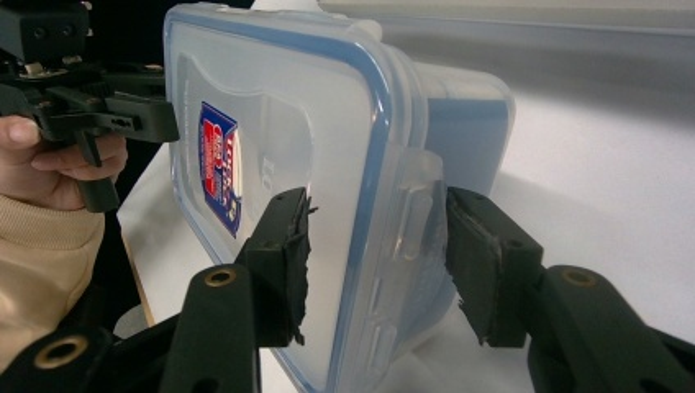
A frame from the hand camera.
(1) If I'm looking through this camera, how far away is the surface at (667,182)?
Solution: about 13.0cm
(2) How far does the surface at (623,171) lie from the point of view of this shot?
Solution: about 14.0cm
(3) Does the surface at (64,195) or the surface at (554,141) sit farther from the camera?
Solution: the surface at (64,195)
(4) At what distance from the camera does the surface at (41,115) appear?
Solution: about 19.4cm
